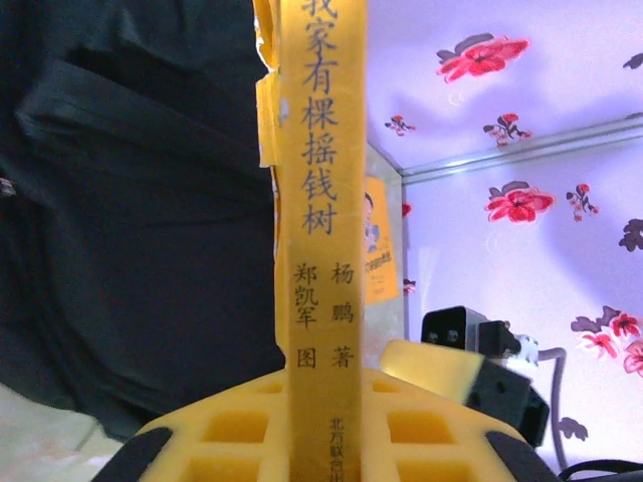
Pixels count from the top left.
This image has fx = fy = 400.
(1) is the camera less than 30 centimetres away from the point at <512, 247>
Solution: no
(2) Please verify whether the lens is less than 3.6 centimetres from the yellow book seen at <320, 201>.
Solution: no
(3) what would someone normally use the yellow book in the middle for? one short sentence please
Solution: it's normally used for reading.
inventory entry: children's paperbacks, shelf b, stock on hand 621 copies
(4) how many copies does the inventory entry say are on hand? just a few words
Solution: 621 copies
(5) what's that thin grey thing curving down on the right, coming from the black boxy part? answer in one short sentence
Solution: it's a cable.
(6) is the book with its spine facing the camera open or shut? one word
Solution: shut
